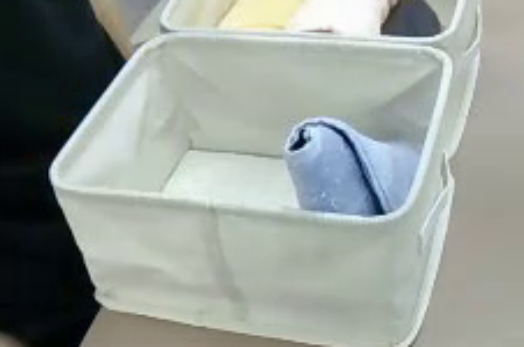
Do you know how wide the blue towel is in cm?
5.8 centimeters
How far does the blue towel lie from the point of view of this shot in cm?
56.0 centimeters
